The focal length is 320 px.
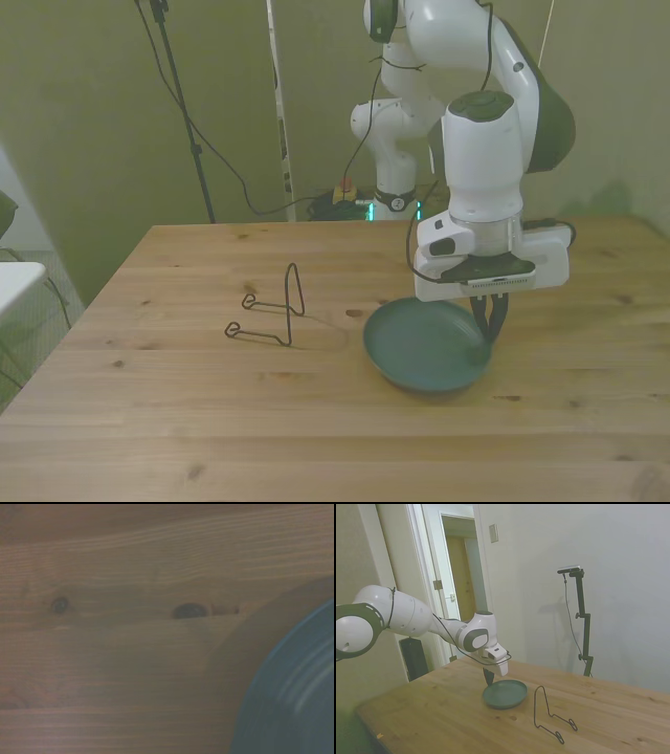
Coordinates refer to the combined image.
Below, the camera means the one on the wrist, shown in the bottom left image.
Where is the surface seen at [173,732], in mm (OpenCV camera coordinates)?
(4, 58, 182)

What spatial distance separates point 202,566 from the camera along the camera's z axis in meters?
0.190

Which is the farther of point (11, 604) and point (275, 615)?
point (11, 604)

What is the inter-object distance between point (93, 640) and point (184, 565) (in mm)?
72

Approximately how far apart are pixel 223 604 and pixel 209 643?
0.080 feet

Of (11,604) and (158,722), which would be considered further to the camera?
(11,604)

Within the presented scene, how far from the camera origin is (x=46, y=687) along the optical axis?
198mm

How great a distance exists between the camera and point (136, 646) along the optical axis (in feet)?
0.628

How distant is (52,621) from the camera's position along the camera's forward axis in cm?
20.3

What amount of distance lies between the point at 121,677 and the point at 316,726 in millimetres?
110

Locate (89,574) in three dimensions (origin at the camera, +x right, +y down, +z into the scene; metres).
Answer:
(-0.048, -0.035, 0.202)

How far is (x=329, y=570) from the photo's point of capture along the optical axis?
17.8cm

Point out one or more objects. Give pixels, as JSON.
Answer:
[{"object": "plate", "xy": [298, 697]}]

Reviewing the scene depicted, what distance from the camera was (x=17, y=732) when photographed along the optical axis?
19.9 centimetres

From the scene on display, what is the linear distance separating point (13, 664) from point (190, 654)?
0.366ft

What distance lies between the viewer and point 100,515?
0.205 metres

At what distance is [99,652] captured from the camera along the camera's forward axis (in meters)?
0.195
